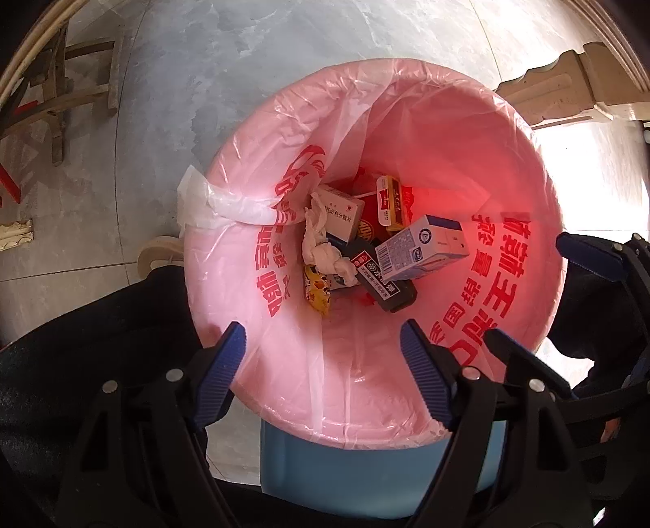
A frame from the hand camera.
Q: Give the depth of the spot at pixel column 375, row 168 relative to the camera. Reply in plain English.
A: Along the camera's viewing axis, the spot at pixel column 375, row 168 is 271 mm out.
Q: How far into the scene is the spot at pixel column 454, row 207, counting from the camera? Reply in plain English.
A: The range from the camera to the spot at pixel column 454, row 207 is 231 mm.
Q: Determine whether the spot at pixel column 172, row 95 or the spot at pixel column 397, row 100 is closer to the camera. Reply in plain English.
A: Between the spot at pixel column 172, row 95 and the spot at pixel column 397, row 100, the lens is nearest to the spot at pixel column 397, row 100.
